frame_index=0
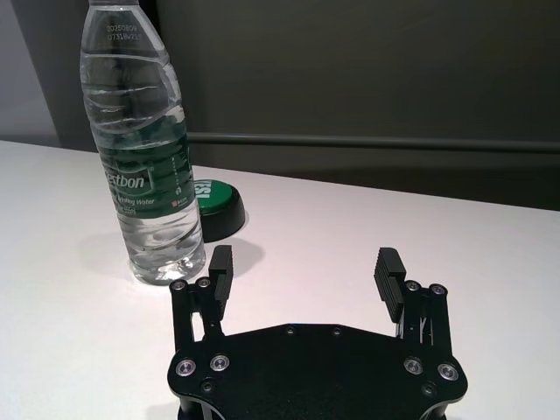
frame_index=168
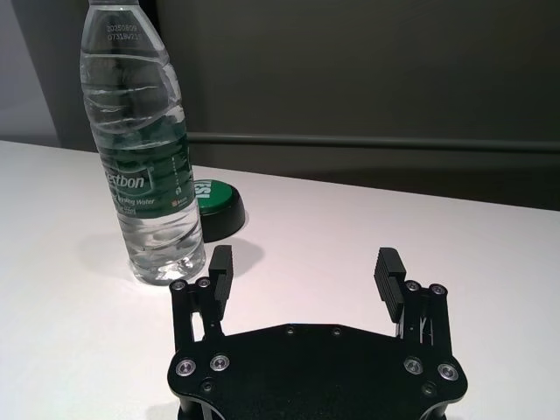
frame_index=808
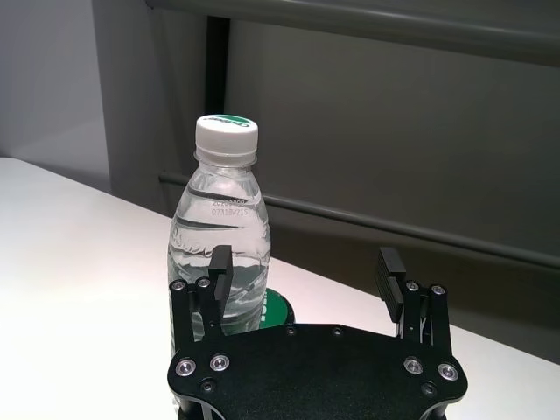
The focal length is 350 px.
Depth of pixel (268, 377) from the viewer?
0.098 metres

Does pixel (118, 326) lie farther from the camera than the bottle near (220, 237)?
Yep

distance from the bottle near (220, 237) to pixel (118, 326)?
0.216 metres

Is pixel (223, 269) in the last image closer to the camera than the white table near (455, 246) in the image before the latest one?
Yep

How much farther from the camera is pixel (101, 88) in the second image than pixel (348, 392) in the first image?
0.108 metres

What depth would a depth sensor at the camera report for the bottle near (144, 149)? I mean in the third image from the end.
0.221 metres

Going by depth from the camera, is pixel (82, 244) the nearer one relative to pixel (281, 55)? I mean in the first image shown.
Yep

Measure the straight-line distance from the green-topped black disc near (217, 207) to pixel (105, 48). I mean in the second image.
0.171 metres

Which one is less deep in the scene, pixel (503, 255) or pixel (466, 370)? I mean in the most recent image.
Pixel (466, 370)

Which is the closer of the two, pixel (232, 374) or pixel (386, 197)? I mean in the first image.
Pixel (232, 374)

